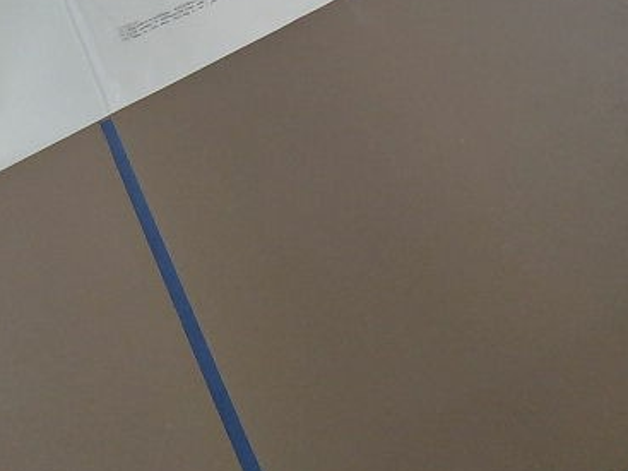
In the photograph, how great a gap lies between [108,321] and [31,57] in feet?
1.229

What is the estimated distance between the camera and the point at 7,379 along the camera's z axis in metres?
0.537

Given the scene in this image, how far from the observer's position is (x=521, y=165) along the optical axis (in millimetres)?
529

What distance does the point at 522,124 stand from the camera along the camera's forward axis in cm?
54.2

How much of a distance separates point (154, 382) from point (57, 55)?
16.33 inches

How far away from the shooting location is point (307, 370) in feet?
1.641

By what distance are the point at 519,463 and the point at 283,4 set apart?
49.0cm

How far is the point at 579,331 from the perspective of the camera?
0.476 meters

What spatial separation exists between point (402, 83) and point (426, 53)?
3.0 cm

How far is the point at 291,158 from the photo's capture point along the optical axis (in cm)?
56.7

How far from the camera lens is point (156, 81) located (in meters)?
0.751

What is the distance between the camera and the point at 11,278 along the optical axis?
57.0 cm

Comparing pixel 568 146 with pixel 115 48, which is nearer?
pixel 568 146

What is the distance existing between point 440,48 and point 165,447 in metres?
0.336

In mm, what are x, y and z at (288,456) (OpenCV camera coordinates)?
(-15, 131, 481)

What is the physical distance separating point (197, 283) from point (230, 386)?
2.97 inches

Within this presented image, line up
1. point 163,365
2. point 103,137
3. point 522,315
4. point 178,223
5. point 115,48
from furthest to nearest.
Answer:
point 115,48 → point 103,137 → point 178,223 → point 163,365 → point 522,315

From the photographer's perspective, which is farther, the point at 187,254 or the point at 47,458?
the point at 187,254

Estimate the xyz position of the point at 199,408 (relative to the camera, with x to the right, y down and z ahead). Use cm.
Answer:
(-7.1, 10.7, 50.3)

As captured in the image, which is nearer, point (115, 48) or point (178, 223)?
point (178, 223)

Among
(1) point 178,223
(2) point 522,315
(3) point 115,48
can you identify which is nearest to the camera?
(2) point 522,315

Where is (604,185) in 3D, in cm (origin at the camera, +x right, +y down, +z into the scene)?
(18.9, -3.2, 51.1)

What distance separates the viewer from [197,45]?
75.9cm
